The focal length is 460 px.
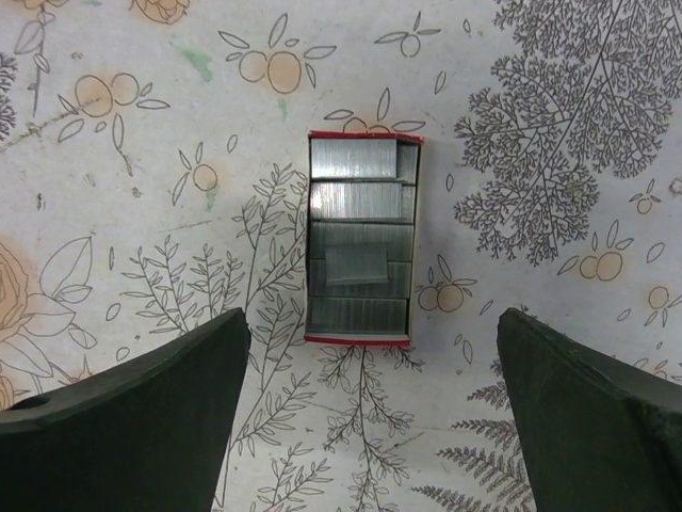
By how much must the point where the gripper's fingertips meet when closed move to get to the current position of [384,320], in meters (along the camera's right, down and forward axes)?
(0.005, 0.002, 0.005)

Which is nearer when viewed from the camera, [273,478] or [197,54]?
[197,54]

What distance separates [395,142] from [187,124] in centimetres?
6.8

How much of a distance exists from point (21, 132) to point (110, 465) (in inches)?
4.97

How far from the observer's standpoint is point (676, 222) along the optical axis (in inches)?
6.23

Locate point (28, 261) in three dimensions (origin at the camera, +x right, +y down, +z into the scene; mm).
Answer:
(-105, 2, 162)

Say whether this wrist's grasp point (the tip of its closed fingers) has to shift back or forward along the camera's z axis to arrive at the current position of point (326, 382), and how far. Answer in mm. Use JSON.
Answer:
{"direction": "forward", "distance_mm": 21}

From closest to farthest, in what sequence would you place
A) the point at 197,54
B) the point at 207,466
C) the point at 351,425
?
the point at 207,466, the point at 197,54, the point at 351,425

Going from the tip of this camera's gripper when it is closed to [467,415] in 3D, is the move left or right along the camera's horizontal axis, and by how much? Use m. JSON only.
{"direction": "right", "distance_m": 0.038}

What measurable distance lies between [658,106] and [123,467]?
185mm

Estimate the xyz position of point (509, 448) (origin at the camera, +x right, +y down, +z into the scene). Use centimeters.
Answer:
(6.6, 7.5, 17.5)

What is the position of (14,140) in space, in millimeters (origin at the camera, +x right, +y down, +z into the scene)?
(-104, -37, 155)

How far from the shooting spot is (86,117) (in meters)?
0.154

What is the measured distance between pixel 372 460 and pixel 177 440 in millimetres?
99

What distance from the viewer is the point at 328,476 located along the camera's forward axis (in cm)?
17.7

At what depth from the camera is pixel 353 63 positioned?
0.150m

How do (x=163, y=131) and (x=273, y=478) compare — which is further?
(x=273, y=478)

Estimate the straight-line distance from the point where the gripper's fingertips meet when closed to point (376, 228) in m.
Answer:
0.029

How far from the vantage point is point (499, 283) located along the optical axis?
163 mm

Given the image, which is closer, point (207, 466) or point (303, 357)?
point (207, 466)

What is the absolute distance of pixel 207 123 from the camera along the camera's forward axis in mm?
153

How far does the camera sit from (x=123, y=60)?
0.493ft

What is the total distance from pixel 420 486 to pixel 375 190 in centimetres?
11.7

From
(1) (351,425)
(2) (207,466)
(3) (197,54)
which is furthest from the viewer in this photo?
(1) (351,425)

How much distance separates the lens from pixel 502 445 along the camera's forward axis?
17.4 centimetres

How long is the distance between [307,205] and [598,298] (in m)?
0.111

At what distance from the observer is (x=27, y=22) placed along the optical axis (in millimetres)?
148
